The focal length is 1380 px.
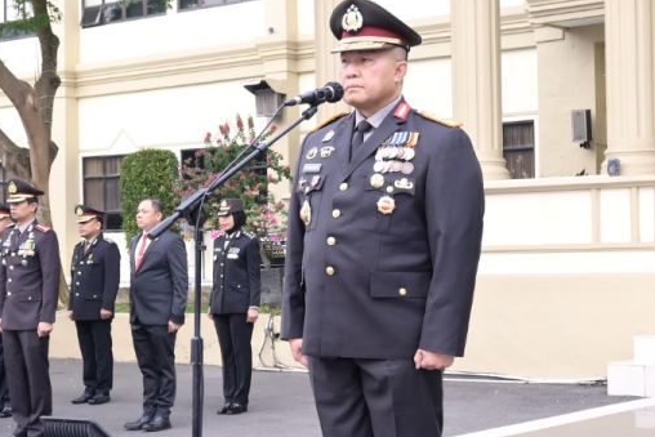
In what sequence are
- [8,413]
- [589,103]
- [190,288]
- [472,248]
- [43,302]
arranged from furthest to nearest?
[589,103]
[190,288]
[8,413]
[43,302]
[472,248]

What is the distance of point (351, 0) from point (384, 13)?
135 mm

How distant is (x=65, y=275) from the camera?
2506 cm

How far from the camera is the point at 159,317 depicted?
434 inches

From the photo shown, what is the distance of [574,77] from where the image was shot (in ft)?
67.7

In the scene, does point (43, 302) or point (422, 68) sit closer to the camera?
point (43, 302)

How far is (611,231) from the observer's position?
41.7ft

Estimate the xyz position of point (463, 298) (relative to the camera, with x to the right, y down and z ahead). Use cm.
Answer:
(42, 25, 423)

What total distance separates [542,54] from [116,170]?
11.1m

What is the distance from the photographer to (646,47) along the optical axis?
12806 mm

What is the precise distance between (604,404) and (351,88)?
7.40m

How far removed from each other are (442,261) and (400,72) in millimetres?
652

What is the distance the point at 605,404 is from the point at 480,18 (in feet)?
14.6

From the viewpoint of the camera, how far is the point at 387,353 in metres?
4.29

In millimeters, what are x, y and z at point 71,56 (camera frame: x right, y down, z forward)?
(-5453, -3463, 29652)

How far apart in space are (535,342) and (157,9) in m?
17.0

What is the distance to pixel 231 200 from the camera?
1194cm

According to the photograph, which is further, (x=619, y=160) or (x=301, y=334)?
(x=619, y=160)

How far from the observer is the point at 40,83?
61.2ft

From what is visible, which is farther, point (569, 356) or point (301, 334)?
point (569, 356)

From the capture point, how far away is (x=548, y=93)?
68.5 ft

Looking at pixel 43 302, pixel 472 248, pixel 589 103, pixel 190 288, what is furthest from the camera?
pixel 589 103

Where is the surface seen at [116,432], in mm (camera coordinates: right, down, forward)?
(-1599, 1625, 10497)
